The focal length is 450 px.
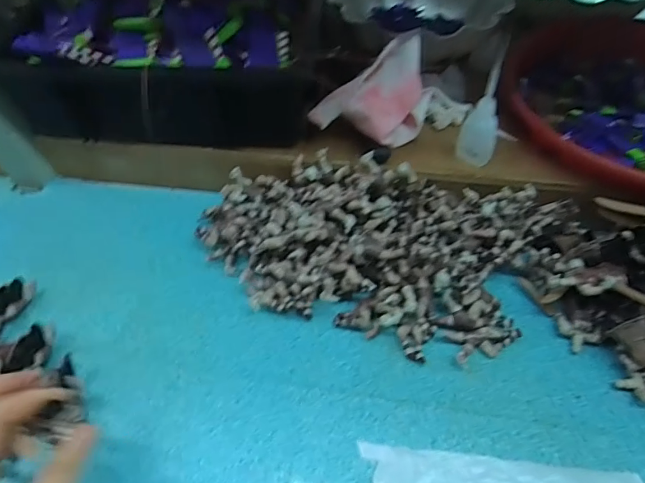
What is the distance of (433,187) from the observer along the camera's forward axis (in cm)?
44.3

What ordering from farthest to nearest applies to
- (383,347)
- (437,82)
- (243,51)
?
(437,82) → (243,51) → (383,347)

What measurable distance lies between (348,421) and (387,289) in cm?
11.4

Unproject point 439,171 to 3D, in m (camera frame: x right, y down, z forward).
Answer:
(0.115, -0.068, 0.442)

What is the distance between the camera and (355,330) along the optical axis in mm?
397

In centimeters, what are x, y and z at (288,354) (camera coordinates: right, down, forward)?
(-3.0, 9.9, 39.0)

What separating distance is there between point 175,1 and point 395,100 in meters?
0.224

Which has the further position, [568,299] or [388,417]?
[568,299]

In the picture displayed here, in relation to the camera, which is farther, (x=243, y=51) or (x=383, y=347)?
(x=243, y=51)

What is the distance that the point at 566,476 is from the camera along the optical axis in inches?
12.65

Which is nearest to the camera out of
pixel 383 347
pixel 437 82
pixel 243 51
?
pixel 383 347

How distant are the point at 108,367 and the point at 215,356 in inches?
3.56

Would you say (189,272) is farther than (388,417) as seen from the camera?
Yes

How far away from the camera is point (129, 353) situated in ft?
1.301

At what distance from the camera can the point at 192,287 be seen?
0.438 meters

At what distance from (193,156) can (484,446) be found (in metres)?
0.386

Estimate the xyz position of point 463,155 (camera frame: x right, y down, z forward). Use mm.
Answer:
(138, -84, 441)

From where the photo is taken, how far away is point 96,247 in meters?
0.471

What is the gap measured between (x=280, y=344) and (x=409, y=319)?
0.115 m

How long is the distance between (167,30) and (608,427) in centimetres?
50.7

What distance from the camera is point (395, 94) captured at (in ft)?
1.412

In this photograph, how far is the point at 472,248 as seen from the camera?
412 millimetres

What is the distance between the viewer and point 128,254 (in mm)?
466
